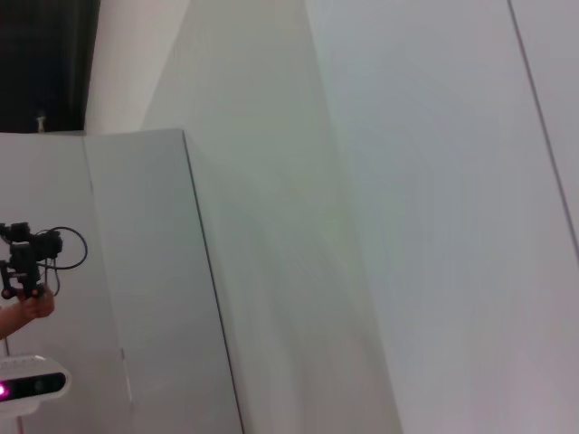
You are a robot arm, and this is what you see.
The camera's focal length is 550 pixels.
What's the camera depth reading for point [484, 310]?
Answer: approximately 0.66 m
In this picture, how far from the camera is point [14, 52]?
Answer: approximately 4.61 m
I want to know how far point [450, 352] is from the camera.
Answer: approximately 0.73 m
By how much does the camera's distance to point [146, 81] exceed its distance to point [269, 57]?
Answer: approximately 1.15 m
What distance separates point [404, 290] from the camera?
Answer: approximately 0.80 m
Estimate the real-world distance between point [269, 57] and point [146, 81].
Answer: approximately 1.32 m
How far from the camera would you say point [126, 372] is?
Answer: approximately 1.95 m
